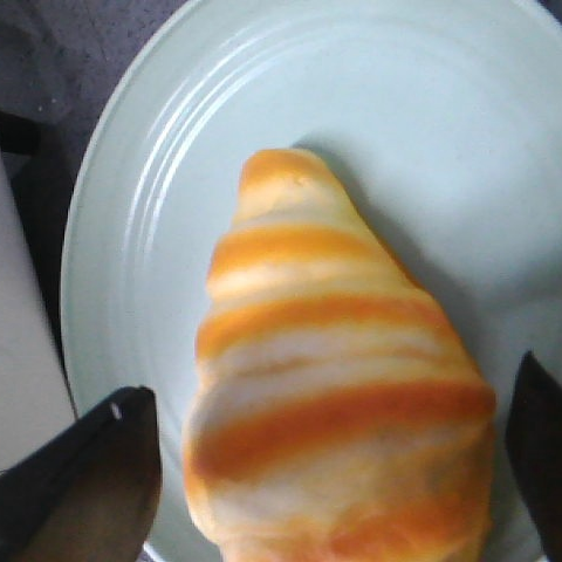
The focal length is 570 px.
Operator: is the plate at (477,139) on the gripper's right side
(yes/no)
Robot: Yes
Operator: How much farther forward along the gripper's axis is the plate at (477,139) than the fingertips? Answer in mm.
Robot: Approx. 63 millimetres
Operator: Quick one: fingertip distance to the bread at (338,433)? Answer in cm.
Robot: Approx. 0.3 centimetres
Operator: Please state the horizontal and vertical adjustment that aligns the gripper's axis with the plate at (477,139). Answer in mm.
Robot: Right by 40 millimetres and up by 48 millimetres
